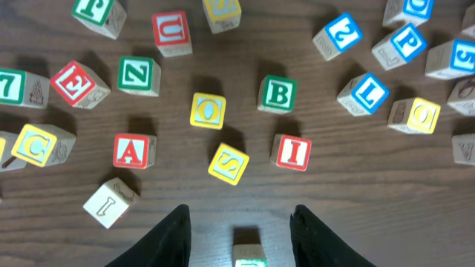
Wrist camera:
the wooden cube at (x=114, y=197) left/right from fingers: 4 inches left
fingertip-to-yellow cube at (x=228, y=165) distance: 5 inches
the wooden cube at (x=114, y=197) forward separation from the jaw tips along the tool axis: 4 inches
